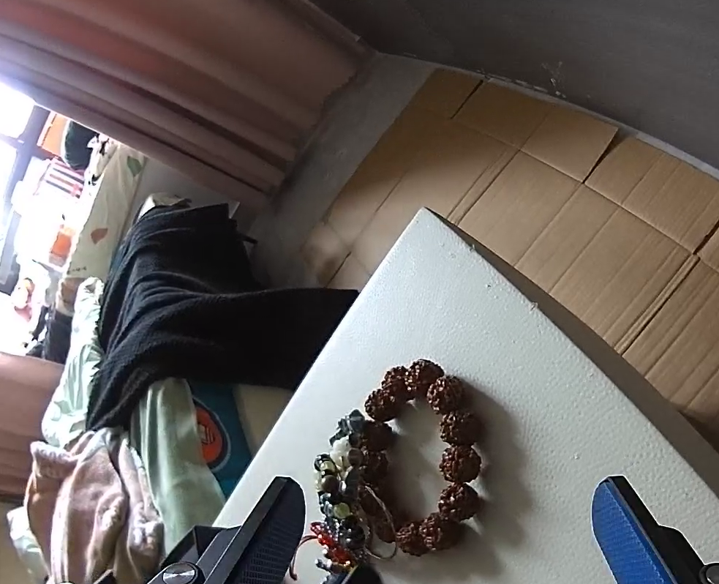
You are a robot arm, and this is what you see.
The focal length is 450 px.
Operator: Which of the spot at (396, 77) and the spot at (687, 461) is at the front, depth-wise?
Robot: The spot at (687, 461) is nearer the lens.
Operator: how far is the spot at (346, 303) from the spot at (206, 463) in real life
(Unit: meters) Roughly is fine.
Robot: Around 0.51 metres.
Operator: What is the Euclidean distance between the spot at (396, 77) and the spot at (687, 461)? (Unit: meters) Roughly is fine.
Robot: About 1.41 metres, straight-line.
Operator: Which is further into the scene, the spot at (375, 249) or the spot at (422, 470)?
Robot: the spot at (375, 249)
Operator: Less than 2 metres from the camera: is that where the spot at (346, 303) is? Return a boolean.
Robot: true
